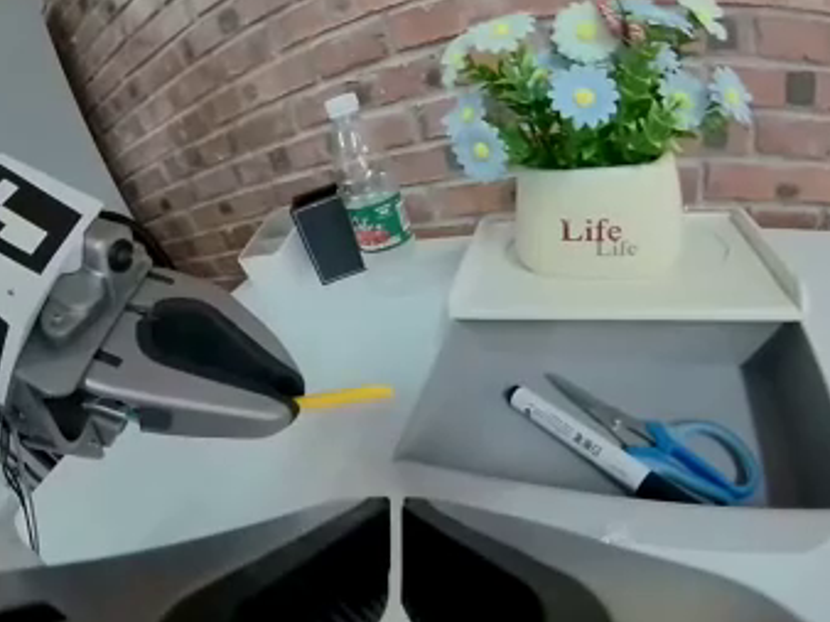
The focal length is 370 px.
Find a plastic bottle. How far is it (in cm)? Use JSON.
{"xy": [376, 210], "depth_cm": 38.3}
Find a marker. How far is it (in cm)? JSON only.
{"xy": [573, 431], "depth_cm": 21.2}
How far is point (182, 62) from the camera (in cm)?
50.7
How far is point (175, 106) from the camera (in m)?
0.572
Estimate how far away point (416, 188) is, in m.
0.533
